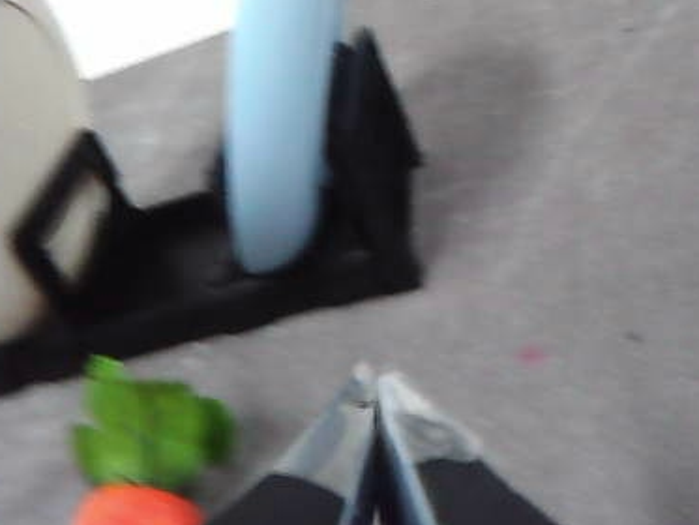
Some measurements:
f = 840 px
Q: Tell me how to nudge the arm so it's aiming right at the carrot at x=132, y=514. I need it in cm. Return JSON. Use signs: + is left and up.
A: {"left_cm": 7.8, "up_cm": -11.0}
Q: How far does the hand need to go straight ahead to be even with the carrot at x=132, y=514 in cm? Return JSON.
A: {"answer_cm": 10.5}
